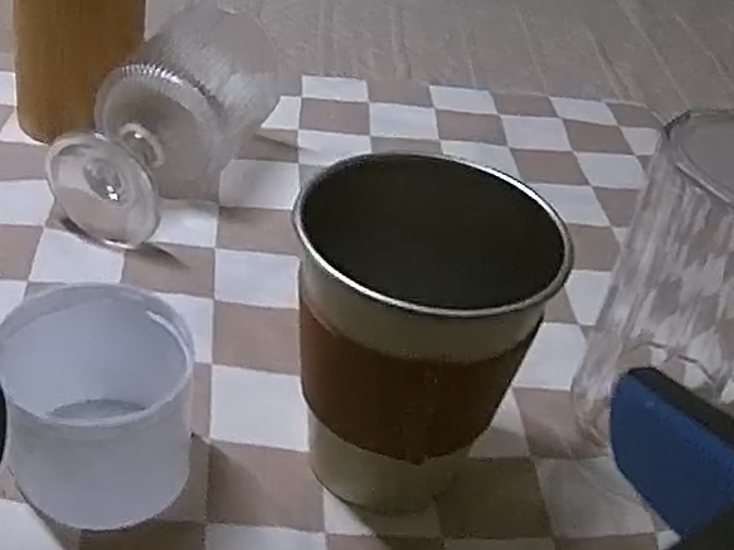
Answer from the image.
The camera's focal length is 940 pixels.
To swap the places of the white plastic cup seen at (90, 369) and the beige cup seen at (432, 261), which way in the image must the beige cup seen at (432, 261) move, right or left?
left
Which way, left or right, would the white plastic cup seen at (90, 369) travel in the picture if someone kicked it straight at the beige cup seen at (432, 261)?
right
